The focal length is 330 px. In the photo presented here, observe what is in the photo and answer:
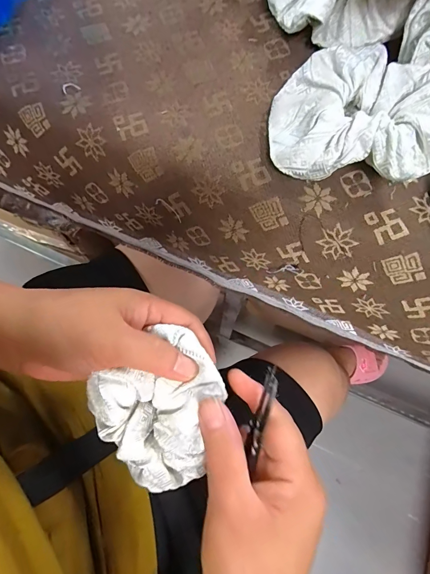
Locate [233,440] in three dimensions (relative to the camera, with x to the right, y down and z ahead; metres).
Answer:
(0.009, 0.077, 0.167)

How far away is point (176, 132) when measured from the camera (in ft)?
0.78

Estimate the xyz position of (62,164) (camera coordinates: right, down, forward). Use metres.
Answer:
(-0.122, -0.097, 0.266)

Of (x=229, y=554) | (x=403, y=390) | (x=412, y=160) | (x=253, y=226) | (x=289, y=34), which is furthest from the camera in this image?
(x=403, y=390)

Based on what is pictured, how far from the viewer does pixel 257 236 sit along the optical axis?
9.56 inches

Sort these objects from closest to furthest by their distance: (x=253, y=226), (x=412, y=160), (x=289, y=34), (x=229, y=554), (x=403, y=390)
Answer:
(x=229, y=554), (x=412, y=160), (x=253, y=226), (x=289, y=34), (x=403, y=390)

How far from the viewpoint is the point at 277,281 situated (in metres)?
0.28

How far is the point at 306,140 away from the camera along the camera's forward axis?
203 millimetres

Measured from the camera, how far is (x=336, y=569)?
2.557 feet

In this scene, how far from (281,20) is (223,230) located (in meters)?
0.17

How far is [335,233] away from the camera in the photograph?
0.22 m

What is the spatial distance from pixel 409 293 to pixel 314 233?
0.250ft

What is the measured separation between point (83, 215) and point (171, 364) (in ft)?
0.65

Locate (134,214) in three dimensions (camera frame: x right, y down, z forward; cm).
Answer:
(-6.8, -6.1, 28.1)

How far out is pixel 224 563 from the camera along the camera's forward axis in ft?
0.50

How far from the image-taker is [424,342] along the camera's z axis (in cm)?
25.0

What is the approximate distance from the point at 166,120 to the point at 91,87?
6.7 cm

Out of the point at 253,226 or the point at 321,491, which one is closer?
the point at 321,491

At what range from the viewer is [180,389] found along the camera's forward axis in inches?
8.01

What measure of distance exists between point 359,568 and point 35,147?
102.1 centimetres

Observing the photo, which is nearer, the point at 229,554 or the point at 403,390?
the point at 229,554

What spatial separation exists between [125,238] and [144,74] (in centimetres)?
13.9

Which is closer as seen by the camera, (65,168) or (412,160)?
(412,160)
